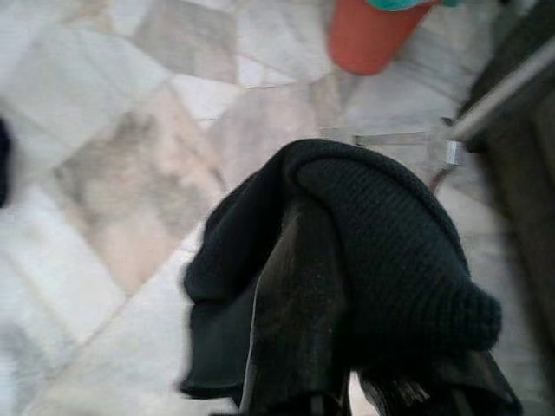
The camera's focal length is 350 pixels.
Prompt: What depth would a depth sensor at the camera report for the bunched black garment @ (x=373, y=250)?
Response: about 2.3 in

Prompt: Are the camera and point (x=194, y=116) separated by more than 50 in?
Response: no

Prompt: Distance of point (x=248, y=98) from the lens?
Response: about 33.4 in

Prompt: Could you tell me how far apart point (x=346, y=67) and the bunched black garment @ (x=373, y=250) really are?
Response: about 37.2 in

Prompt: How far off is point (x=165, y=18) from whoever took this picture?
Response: about 35.5 in

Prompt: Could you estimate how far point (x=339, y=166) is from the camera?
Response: about 2.9 in

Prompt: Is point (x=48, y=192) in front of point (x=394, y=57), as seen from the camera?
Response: yes

